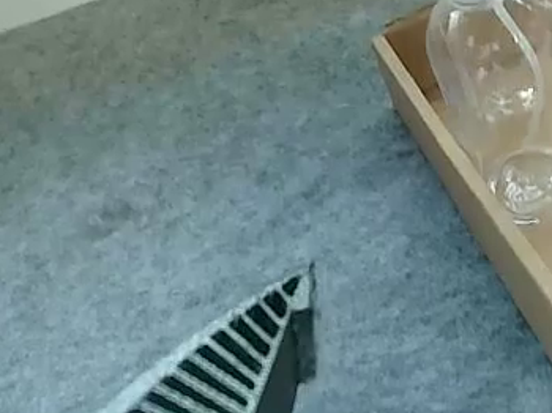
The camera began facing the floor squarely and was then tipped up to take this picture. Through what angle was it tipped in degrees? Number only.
43

